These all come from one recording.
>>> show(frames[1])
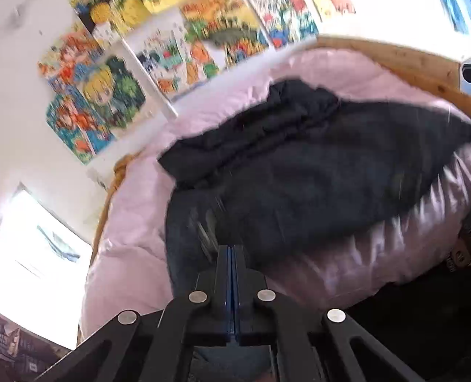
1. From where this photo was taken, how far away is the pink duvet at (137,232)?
approx. 399mm
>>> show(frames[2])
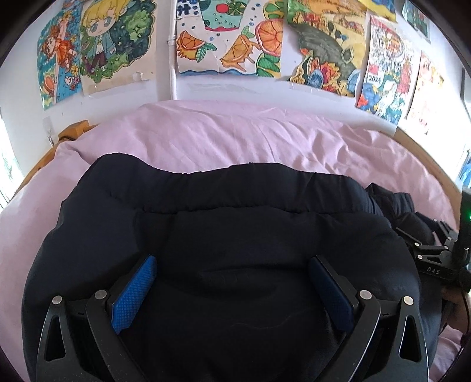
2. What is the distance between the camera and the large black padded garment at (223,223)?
approx. 117mm
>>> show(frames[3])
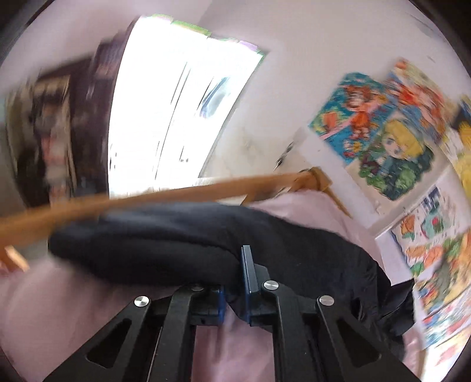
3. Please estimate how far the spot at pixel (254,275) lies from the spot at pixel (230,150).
approx. 1103mm
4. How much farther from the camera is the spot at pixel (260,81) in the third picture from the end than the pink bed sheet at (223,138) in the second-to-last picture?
552mm
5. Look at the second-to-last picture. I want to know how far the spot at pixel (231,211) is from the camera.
approx. 123mm
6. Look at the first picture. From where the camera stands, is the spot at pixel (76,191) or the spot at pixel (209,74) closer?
the spot at pixel (209,74)
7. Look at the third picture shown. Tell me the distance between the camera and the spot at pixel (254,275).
approx. 89mm
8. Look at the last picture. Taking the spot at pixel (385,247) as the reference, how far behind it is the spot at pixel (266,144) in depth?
approx. 401mm
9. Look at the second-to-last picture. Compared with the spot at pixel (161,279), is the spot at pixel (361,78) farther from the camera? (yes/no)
yes
